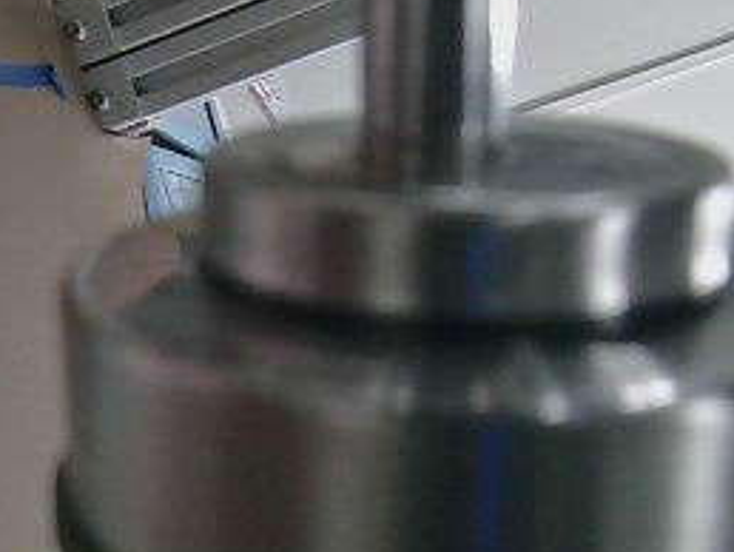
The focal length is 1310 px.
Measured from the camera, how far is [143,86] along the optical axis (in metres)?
0.601

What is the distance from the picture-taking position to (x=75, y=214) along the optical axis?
1.840ft

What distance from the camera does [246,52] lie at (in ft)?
1.950

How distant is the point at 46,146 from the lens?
21.78 inches

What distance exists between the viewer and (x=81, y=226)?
22.05 inches
